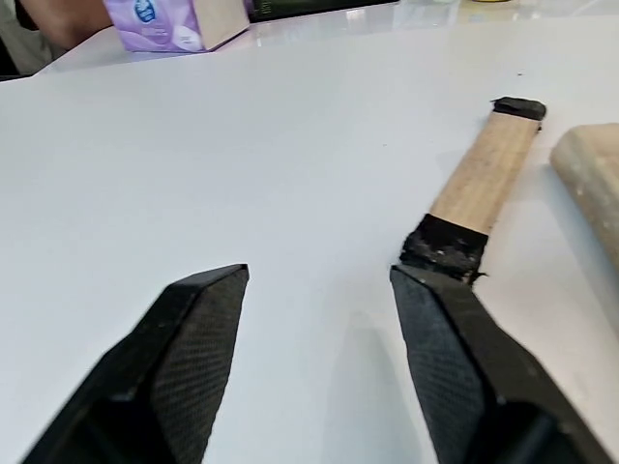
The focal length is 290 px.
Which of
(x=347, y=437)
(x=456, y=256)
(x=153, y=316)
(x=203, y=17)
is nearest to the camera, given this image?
(x=153, y=316)

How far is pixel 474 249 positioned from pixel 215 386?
0.351ft

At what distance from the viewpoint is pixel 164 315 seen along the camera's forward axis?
63mm

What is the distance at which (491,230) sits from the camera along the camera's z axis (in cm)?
12.7

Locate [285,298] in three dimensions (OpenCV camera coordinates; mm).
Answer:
(-12, 19, 120)

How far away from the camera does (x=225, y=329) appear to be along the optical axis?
7.9cm

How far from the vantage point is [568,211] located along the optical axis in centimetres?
13.2

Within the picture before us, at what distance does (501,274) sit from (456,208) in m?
0.035

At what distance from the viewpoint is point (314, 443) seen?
8.7cm

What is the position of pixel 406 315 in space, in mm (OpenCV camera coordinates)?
(25, 18, 81)

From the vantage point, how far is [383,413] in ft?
0.296

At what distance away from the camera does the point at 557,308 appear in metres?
0.106

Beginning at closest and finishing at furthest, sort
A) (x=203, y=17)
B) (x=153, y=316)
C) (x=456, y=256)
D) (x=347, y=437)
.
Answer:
(x=153, y=316)
(x=347, y=437)
(x=456, y=256)
(x=203, y=17)

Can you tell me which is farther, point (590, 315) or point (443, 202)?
point (443, 202)

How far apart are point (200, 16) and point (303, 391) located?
0.390 m

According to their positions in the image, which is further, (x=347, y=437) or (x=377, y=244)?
(x=377, y=244)

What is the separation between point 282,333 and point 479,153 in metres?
0.135

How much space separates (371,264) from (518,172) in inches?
3.70

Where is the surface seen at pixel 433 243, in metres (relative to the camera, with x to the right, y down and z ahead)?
(0.050, -0.004, 0.123)

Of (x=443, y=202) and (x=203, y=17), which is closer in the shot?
(x=443, y=202)

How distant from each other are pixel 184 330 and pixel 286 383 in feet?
0.165

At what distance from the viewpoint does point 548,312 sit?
105 millimetres

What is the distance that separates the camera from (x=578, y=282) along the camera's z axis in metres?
0.111
